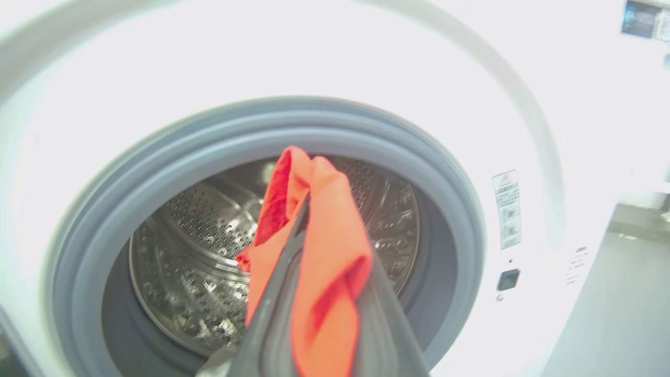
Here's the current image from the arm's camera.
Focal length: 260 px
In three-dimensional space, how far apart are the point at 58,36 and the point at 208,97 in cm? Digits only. 6.7
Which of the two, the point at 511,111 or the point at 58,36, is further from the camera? point at 511,111
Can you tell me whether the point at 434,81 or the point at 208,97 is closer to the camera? point at 208,97
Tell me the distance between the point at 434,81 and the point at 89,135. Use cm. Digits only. 19.0
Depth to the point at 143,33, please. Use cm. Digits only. 11.5
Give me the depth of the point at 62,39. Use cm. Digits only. 10.7
